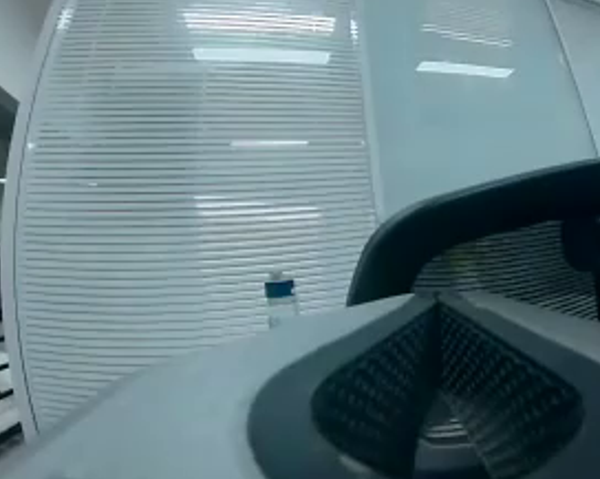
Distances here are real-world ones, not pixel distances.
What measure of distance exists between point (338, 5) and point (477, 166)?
2.596 feet

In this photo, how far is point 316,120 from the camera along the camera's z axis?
1.001 meters

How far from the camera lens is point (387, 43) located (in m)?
1.019

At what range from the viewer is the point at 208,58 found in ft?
3.259

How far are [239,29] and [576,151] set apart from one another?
1428 mm

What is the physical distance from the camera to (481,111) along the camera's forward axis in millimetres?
1023

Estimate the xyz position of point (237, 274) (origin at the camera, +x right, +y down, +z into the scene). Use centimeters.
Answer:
(-17.0, 9.7, 97.4)

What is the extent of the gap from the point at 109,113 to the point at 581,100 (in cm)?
186.5

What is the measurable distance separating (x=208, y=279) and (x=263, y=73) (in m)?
0.628

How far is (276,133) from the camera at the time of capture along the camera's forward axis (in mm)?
994

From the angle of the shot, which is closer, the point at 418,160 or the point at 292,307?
the point at 292,307

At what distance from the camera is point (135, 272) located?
3.152 feet

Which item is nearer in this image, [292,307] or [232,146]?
[292,307]

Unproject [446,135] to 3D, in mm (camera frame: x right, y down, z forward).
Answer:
(488, -341, 1015)

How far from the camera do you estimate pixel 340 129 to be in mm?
1002

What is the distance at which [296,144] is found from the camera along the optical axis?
3.268 feet

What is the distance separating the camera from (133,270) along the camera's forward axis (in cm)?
96.2

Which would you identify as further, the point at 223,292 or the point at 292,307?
the point at 223,292

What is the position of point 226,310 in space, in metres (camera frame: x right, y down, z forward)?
(-0.199, 0.191, 0.968)

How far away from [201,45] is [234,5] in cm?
19.2

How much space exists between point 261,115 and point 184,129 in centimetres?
23.2
